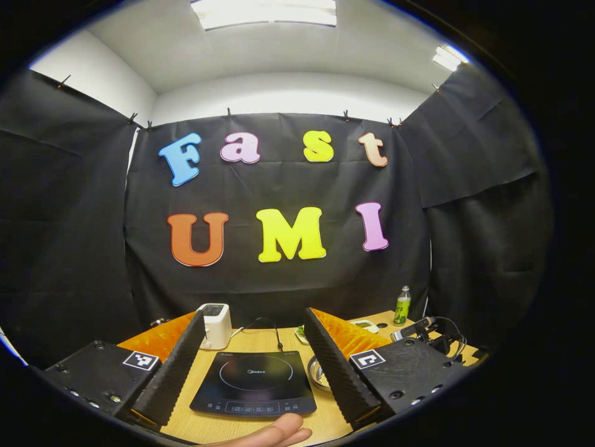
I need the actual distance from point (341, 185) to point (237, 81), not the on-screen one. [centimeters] Roughly 192.2 cm
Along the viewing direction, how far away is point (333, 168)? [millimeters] Roughly 1107 mm
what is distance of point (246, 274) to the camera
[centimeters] Roughly 90.8 cm
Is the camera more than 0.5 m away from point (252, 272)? Yes
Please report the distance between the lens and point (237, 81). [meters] Roughly 1.650 m
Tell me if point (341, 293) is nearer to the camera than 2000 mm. Yes
